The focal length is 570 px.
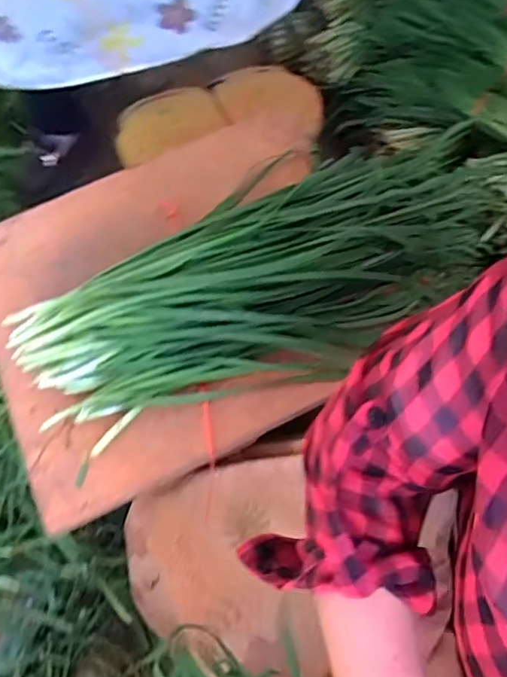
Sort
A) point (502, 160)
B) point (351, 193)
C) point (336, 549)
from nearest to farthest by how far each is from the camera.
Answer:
point (336, 549) < point (351, 193) < point (502, 160)

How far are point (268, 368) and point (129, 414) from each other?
0.144 metres

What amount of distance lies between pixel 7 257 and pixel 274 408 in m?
0.364

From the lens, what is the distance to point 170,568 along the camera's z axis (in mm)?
571

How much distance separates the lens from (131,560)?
720 millimetres

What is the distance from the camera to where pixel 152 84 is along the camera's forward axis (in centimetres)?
124.8

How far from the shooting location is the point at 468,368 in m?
0.261

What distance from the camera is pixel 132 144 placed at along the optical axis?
0.996m

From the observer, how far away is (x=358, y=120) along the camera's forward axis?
3.511ft

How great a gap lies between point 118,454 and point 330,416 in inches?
10.87

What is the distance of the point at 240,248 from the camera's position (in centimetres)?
55.4

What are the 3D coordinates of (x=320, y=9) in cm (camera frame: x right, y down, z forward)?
(13.3, -64.7, 113.2)

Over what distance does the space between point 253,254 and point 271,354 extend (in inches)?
3.90

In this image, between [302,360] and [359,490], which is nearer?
[359,490]

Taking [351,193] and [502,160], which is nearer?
[351,193]

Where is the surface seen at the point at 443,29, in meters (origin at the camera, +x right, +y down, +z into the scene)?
(0.317, -0.514, 0.956)

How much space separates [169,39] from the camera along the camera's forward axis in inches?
35.84

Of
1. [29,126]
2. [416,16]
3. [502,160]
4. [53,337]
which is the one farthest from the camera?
[29,126]

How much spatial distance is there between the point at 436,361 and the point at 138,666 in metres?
0.741

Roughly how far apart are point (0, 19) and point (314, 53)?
56.7 centimetres

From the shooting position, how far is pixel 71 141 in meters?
1.158

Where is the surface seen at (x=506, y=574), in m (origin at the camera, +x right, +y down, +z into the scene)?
(0.114, 0.107, 0.254)
